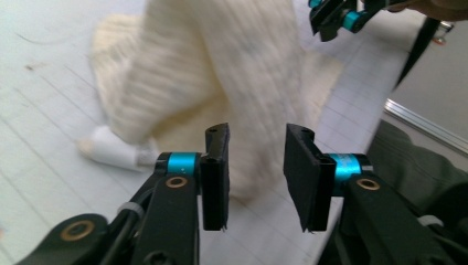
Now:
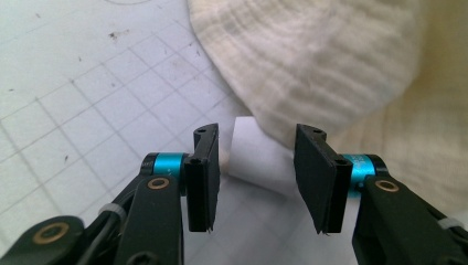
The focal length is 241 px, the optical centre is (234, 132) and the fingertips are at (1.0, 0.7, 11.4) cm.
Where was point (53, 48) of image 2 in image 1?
out of view
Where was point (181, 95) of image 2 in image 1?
[79, 109]
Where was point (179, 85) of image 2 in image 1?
[80, 102]
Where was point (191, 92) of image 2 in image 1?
[88, 106]
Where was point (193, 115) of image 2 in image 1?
[88, 123]
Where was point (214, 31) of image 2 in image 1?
[103, 60]
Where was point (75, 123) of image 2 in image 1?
out of view
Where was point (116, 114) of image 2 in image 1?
[24, 126]
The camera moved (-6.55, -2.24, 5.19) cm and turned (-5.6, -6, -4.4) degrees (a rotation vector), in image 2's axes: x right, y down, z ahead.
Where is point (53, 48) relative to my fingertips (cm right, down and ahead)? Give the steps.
Same point in image 1: out of view, so can't triangulate
Depth by eye ≈ 15.1 cm
Right of the camera ≈ -11.5 cm
Down from the camera ≈ -5.4 cm
Offset = (right, down, depth) − fingertips = (-11.5, -5.4, 15.1) − (1.0, 0.7, 11.4) = (-12.5, -6.1, 3.7) cm
Is that point where the fingertips would close? no
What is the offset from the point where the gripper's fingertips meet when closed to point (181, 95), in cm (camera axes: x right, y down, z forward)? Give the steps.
Same point in image 1: (79, 109)
Lens distortion: small
With the camera's turn undone = (79, 109) rotated by (5.6, 6, 4.4) degrees = (113, 77)
Parallax in x = 113 − 181 = -68 px
Pixels from centre = 113 − 234 = -121 px
Depth = (focal length × move right − pixels from centre × move ahead) ÷ parallax = (241 × (-6.55) − (-121) × 5.19) ÷ (-68) = (-1578.55 − (-627.99)) ÷ (-68) = -950.56 ÷ (-68) = 14.0 cm
Right of the camera = (x − centre x) × depth ÷ focal length = (181 − 234) × 14.0 ÷ 241 = -3.1 cm
Down from the camera = (y − centre y) × depth ÷ focal length = (95 − 132) × 14.0 ÷ 241 = -2.1 cm
Offset = (right, down, depth) − fingertips = (-3.1, -2.1, 14.0) − (1.0, 0.7, 11.4) = (-4.1, -2.8, 2.6) cm
Is that point where the fingertips would close? no
